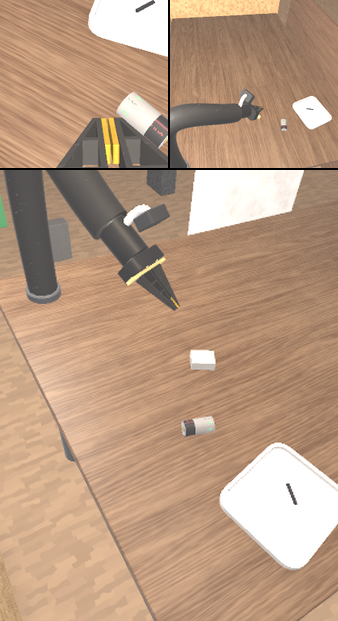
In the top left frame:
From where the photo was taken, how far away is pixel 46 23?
0.469 meters

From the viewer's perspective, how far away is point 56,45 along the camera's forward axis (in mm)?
446

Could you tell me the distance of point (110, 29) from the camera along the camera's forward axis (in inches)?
18.67

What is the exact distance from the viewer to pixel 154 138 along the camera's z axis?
35.4 cm

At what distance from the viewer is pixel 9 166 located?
341mm

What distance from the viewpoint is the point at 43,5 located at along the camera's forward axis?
491mm

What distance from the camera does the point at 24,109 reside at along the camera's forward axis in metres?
0.382
